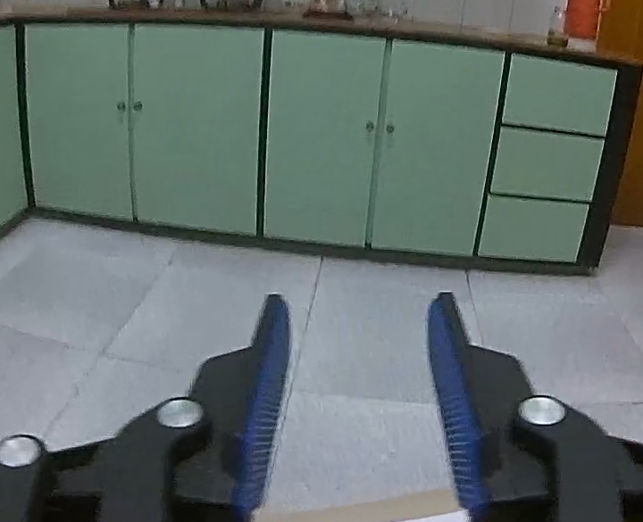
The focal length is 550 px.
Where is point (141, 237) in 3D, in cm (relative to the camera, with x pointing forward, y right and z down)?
(188.7, -64.2, -6.8)

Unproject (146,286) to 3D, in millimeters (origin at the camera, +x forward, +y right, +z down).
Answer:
(1612, -532, 90)

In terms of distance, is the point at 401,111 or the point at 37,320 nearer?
the point at 37,320

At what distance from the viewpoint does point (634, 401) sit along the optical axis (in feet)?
4.018

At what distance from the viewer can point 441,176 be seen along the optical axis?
1.680 meters

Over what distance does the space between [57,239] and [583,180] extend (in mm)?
1817

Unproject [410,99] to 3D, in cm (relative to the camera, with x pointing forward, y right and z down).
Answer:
(157.7, 26.6, -48.1)

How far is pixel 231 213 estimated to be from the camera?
1836 millimetres

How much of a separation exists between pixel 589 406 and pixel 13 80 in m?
2.070

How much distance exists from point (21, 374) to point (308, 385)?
0.710m

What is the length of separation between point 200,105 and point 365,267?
0.754 m

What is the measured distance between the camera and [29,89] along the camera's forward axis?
1.706 meters

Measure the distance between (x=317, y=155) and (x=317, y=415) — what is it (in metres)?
0.839

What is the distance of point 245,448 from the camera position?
0.080m

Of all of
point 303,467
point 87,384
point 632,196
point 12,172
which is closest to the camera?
point 303,467

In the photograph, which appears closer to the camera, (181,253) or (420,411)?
(420,411)

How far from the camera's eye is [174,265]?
1.742 meters

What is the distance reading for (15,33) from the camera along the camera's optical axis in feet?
5.245

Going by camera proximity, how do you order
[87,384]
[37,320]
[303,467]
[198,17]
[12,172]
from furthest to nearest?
[12,172] → [198,17] → [37,320] → [87,384] → [303,467]

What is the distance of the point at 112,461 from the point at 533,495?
0.060 meters

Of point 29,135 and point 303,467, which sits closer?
point 303,467

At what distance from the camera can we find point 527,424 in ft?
0.258

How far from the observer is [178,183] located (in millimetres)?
1808
